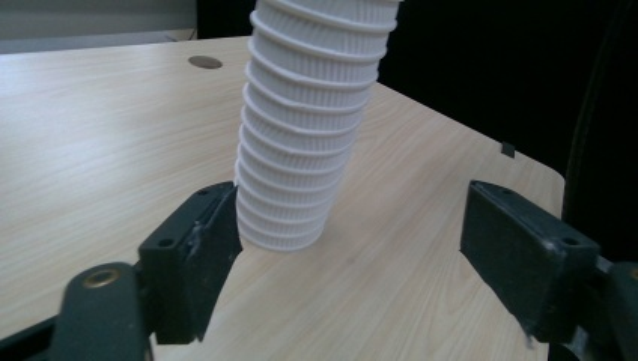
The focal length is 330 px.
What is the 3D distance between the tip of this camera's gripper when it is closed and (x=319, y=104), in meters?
0.083

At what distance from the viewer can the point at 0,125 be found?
0.279 m

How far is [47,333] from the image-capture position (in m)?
0.057

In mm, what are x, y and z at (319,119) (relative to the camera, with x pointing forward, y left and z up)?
(186, 0, 35)

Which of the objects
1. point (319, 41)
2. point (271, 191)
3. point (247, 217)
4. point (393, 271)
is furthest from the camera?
point (393, 271)

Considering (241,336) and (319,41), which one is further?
(241,336)

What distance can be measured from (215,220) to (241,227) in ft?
0.571

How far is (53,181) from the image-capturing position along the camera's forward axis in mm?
248

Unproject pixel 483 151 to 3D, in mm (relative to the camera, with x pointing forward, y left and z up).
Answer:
(480, -243, 44)

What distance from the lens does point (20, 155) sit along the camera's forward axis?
0.851ft

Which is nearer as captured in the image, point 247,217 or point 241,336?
point 241,336

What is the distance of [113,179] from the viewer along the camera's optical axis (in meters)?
0.265

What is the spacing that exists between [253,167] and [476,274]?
0.688 ft

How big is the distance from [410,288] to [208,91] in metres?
0.337

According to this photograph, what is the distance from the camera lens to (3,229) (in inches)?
8.24

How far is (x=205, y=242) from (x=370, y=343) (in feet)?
0.567

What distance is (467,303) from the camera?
25.3 cm

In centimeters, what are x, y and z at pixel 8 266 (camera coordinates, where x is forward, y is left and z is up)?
(19.2, 18.4, -5.1)

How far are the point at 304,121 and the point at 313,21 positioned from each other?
51 millimetres

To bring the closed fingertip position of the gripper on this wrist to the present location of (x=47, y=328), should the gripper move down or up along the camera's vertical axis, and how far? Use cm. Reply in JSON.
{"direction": "down", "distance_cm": 1.9}

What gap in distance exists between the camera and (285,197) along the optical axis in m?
0.218

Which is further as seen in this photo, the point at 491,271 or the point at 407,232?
the point at 407,232

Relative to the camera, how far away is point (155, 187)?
270 mm

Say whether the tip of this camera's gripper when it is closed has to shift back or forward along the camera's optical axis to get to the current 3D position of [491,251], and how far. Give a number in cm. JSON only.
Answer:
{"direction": "back", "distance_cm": 2.9}

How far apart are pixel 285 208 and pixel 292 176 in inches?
1.08

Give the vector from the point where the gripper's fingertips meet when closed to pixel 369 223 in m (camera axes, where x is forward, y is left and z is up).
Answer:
(0.185, -0.036, -0.031)

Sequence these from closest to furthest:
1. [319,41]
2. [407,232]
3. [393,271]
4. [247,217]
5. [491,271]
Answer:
[491,271] → [319,41] → [247,217] → [393,271] → [407,232]
